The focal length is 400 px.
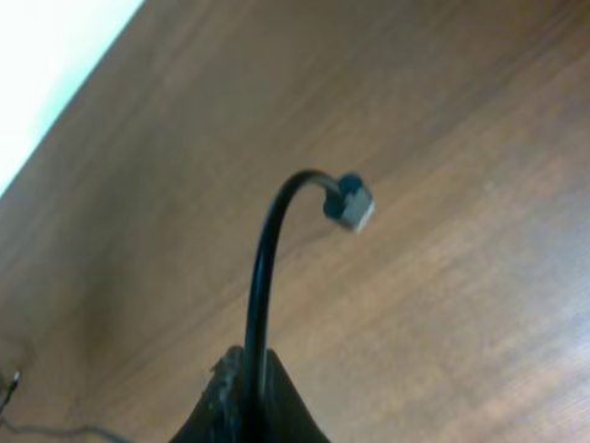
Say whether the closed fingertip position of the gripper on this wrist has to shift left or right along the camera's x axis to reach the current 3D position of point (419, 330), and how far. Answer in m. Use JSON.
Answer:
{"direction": "right", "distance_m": 0.133}

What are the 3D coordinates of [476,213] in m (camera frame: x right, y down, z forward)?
(0.171, -0.008, 0.396)

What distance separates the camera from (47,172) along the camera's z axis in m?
0.606

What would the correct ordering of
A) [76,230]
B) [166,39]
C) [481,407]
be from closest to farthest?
1. [481,407]
2. [166,39]
3. [76,230]

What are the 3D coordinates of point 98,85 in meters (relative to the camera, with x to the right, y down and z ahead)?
(-0.294, -0.204, 0.569)

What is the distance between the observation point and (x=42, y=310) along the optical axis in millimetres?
607

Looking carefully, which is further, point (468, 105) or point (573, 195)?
point (468, 105)

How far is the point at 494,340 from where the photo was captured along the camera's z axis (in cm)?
39.1

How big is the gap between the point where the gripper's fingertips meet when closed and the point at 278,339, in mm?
385

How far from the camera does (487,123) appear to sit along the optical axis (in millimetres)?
394

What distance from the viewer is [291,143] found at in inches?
18.15

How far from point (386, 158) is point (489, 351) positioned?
0.210 meters

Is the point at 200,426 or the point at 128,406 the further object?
the point at 128,406

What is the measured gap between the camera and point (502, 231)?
389 millimetres

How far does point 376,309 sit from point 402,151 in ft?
0.541

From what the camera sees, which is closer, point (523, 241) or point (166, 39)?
point (523, 241)

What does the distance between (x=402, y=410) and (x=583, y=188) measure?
0.266 metres

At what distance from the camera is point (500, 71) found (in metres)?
0.390

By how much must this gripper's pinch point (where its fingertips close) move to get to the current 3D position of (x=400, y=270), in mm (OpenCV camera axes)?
(115, 15, 325)

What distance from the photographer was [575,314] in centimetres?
37.0

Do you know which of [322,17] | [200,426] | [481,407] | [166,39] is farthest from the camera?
[166,39]

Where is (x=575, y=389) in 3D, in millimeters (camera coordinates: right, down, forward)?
(242, 146, 370)

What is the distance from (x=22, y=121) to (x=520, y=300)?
27.03 inches

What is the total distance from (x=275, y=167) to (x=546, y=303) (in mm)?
296

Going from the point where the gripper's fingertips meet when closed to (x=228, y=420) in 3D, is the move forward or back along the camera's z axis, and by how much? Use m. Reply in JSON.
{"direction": "back", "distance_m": 0.034}

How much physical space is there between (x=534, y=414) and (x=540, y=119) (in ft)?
0.870

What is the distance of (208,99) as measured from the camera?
1.645 ft
